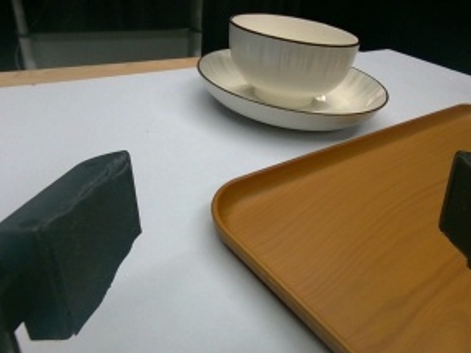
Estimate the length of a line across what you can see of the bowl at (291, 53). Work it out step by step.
Physical size ≈ 10.0 cm
Opposite edges: (231, 50), (346, 73)
Size in pixels = √((346 - 231)² + (73 - 50)²) = 117 px
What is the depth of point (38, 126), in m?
0.251
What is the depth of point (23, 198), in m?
0.185
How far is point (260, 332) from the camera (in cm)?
14.2
